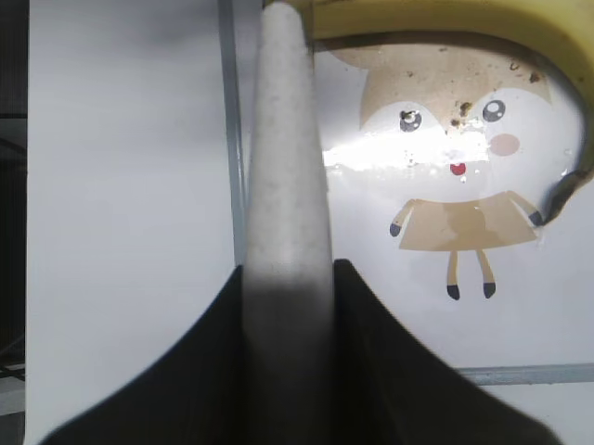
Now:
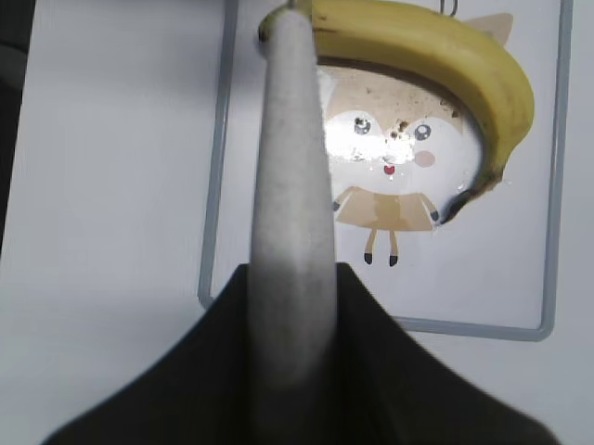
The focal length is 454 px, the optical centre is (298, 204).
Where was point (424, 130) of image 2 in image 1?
[496, 107]
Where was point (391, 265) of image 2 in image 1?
[487, 296]
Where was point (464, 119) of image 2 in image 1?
[549, 80]
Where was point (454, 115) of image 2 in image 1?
[533, 79]
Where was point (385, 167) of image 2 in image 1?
[452, 166]
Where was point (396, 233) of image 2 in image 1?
[486, 251]
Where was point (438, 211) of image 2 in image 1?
[539, 211]
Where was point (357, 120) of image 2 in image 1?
[403, 115]
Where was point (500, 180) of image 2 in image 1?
out of view
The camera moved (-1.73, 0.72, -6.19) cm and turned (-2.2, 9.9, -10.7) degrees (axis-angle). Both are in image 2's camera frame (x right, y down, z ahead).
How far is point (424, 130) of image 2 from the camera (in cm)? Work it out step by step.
Same point in image 1: (496, 107)
Lens distortion: small
With the camera's turn undone = (496, 107) rotated by (2.2, -9.9, 10.7) degrees = (425, 125)
Shift in y = 125 - 130 = -5 px, too small to triangulate
Depth ≈ 29.0 cm
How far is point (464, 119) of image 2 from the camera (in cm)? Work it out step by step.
Same point in image 1: (549, 80)
Lens distortion: small
With the camera's turn undone = (549, 80) rotated by (2.2, -9.9, 10.7) degrees = (475, 110)
Shift in x = 475 - 464 = 11 px
Pixels from centre = 475 - 298 = 177 px
Depth = (focal length * move right - pixels from centre * move ahead) / shift = (454 * (-1.73) - 177 * (-6.19)) / 11 = (-785.42 - (-1095.63)) / 11 = 310.21 / 11 = 28.2 cm
